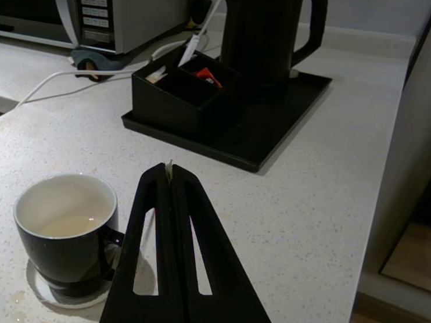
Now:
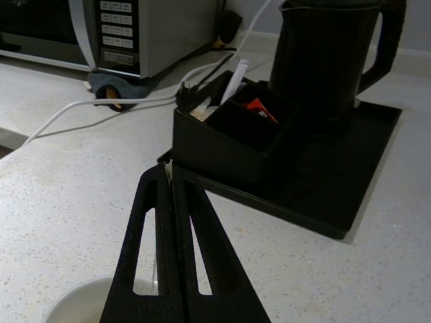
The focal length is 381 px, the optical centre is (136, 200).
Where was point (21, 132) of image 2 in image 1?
[13, 98]
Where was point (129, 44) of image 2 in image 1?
[105, 24]
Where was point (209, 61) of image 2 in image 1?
[179, 39]
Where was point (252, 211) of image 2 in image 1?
[193, 154]
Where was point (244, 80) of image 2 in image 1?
[196, 52]
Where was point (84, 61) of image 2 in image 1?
[68, 40]
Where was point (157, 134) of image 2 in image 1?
[126, 99]
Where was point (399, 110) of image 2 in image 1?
[329, 79]
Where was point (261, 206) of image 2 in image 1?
[199, 150]
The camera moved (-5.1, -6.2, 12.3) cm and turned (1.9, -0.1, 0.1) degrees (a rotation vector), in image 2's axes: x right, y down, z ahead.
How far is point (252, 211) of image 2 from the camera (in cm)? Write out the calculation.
In image 1: (193, 154)
Lens distortion: small
With the camera's turn undone = (193, 154) rotated by (-1.9, 0.1, -0.1) degrees = (193, 167)
Shift in x = 193 - 252 = -59 px
Pixels from centre = 193 - 136 = 57 px
Depth = (focal length · move right - pixels from centre · move ahead) / shift = (381 · (-5.1) - 57 · 12.3) / (-59) = (-1943.1 - 701.1) / (-59) = -2644.2 / (-59) = 44.8 cm
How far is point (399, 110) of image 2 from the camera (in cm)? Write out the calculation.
In image 1: (329, 79)
Lens distortion: small
With the camera's turn undone = (329, 79) rotated by (-1.9, 0.1, -0.1) degrees = (328, 92)
Shift in x = 328 - 399 = -71 px
Pixels from centre = 328 - 136 = 192 px
Depth = (focal length · move right - pixels from centre · move ahead) / shift = (381 · (-5.1) - 192 · 12.3) / (-71) = (-1943.1 - 2361.6) / (-71) = -4304.7 / (-71) = 60.6 cm
